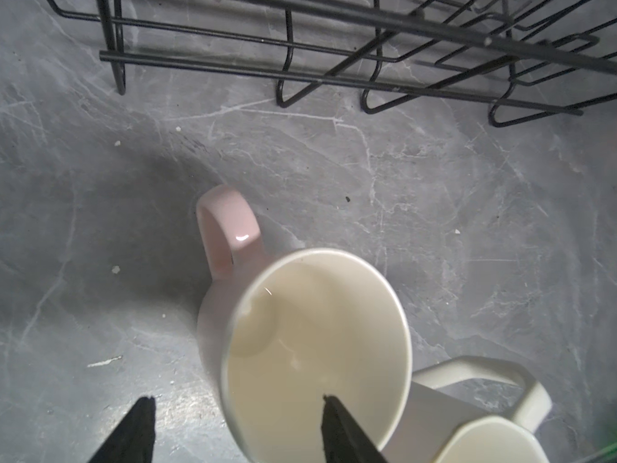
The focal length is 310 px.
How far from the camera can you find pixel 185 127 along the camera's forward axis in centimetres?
19.3

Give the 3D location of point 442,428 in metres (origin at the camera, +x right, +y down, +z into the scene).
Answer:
(0.052, 0.075, 0.137)

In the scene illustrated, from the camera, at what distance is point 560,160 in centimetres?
39.7

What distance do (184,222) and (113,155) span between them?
0.191 feet

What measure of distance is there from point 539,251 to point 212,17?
14.60 inches

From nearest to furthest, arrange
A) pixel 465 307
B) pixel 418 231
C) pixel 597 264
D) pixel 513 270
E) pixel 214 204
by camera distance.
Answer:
pixel 214 204 < pixel 418 231 < pixel 465 307 < pixel 513 270 < pixel 597 264

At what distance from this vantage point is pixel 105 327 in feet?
0.524

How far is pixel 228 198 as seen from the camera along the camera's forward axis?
117mm

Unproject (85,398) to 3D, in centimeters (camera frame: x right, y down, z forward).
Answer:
(-12.9, 9.2, 15.2)

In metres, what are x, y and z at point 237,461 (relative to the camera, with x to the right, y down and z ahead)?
(-0.048, 0.145, 0.195)

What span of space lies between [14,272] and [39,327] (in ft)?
0.106

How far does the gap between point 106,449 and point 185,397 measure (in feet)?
0.440

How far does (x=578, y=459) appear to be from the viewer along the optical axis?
1.230 ft

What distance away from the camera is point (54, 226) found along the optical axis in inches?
5.89

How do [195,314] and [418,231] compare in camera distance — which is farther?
[418,231]

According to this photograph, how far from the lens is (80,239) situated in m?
0.156

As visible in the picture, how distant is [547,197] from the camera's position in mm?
381

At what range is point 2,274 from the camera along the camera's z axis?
0.135 m

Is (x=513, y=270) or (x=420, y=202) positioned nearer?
(x=420, y=202)

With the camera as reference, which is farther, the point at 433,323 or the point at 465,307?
the point at 465,307

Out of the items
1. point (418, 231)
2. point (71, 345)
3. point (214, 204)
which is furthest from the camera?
point (418, 231)

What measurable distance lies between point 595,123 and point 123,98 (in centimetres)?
50.5

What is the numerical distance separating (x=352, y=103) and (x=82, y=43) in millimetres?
197
